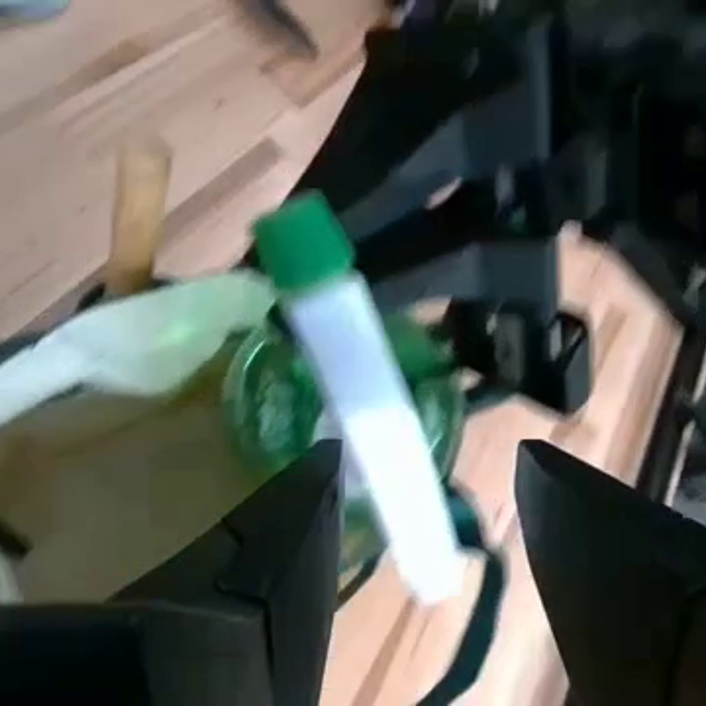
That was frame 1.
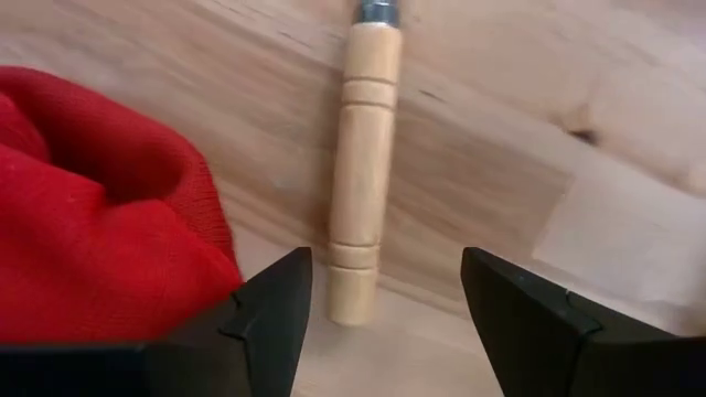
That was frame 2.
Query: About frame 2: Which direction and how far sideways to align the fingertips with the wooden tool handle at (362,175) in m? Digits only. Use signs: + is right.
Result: -0.010
